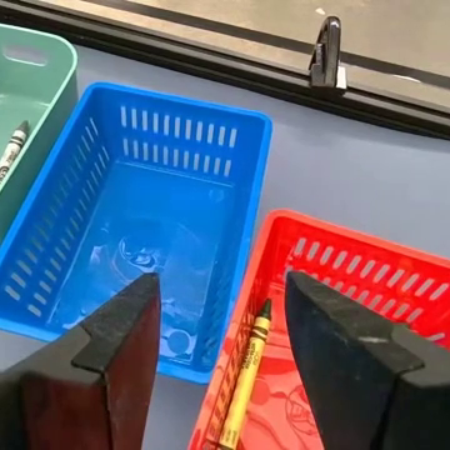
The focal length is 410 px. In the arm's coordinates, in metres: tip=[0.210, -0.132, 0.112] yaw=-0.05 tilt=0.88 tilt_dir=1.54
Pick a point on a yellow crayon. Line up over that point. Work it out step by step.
Yellow crayon: at (249, 370)
Spot straight below the gripper: (219, 350)
Error right in the picture ~ 0.017 m
Error up in the picture ~ 0.000 m
Picture right, in the arm's axes = (cos(yaw), sin(yaw)) = (cos(-0.05), sin(-0.05)) = (0.999, -0.050)
Picture up, in the arm's axes = (-sin(yaw), cos(yaw)) = (0.050, 0.999)
Move = error right * picture right + error up * picture up = 0.017 * (0.999, -0.050) + 0.000 * (0.050, 0.999) = (0.017, -0.001) m
New position = tip + move = (0.210, -0.132) + (0.017, -0.001) = (0.227, -0.133) m
Distance to move = sqrt(0.017**2 + (-0.001)**2) = 0.017 m
Lined up before the move (within 0.02 m)? 0.017 < 0.02, so yes
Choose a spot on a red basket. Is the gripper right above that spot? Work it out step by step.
Red basket: at (434, 278)
Spot straight below the gripper: (219, 350)
Error right in the picture ~ 0.105 m
Error up in the picture ~ 0.036 m
Picture right, in the arm's axes = (cos(yaw), sin(yaw)) = (cos(-0.05), sin(-0.05)) = (0.999, -0.050)
Picture up, in the arm's axes = (-sin(yaw), cos(yaw)) = (0.050, 0.999)
Move = error right * picture right + error up * picture up = 0.105 * (0.999, -0.050) + 0.036 * (0.050, 0.999) = (0.107, 0.031) m
New position = tip + move = (0.210, -0.132) + (0.107, 0.031) = (0.317, -0.101) m
Distance to move = sqrt(0.107**2 + 0.031**2) = 0.111 m
Lined up (within 0.02 m)? 0.111 >= 0.02, so no
